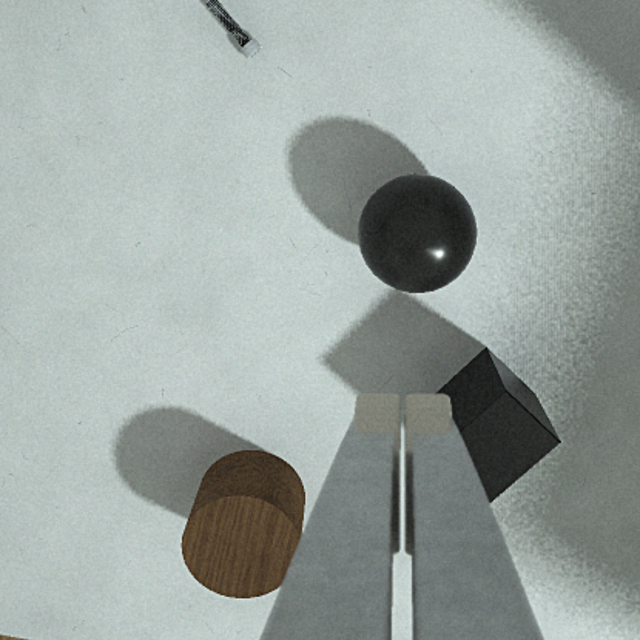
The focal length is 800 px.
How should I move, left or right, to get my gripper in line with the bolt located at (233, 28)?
left

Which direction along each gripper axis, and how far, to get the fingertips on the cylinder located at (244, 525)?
0.077 m left / 0.182 m down / 0.208 m forward

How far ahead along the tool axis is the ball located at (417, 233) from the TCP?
~0.218 m

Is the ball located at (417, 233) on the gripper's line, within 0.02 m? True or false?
false

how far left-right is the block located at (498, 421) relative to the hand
0.047 m right

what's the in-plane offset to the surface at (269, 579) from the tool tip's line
0.066 m left / 0.214 m down

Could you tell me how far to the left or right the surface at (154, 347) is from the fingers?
0.131 m left

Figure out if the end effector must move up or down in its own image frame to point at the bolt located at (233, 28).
up

